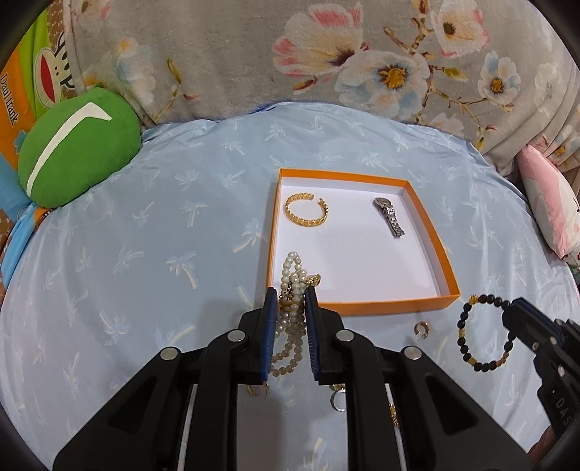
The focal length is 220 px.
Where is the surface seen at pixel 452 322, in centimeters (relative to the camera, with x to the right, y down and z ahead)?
(18.8, 10.0, 19.3)

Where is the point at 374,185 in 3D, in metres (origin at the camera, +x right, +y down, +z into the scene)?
(0.131, -0.078, 0.325)

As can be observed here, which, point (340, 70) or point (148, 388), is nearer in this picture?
point (148, 388)

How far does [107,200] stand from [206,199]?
0.21m

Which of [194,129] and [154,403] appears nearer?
[154,403]

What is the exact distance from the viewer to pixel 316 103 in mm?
439

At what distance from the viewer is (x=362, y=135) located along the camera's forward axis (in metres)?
0.40

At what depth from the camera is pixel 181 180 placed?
331 millimetres

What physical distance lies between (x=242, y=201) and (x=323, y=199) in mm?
115

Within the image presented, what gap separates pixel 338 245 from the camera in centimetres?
26.3

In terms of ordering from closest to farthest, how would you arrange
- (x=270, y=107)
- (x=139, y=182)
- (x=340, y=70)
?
(x=139, y=182), (x=340, y=70), (x=270, y=107)

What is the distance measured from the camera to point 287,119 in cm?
42.0

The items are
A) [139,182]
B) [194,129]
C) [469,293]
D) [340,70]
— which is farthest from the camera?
[194,129]

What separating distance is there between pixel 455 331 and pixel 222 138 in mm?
488

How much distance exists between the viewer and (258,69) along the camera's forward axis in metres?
0.37

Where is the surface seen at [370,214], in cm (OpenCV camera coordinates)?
(11.4, -3.0, 30.1)

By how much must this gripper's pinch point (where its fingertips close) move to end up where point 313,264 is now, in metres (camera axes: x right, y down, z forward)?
(0.026, -0.003, 0.113)

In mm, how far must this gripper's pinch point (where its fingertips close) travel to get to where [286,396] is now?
102

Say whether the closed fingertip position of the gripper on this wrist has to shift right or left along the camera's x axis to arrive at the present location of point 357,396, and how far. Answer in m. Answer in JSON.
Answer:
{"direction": "right", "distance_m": 0.019}

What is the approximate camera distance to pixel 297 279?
12.5 cm

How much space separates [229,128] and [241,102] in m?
0.08

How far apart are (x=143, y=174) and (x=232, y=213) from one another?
220 millimetres

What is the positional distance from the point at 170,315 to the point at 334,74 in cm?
50.6

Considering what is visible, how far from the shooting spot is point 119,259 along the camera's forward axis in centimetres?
22.7

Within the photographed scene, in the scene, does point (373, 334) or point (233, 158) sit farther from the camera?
point (233, 158)

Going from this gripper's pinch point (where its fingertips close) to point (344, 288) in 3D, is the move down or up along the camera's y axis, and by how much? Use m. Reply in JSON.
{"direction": "down", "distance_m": 0.021}

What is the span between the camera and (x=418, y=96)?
0.38 metres
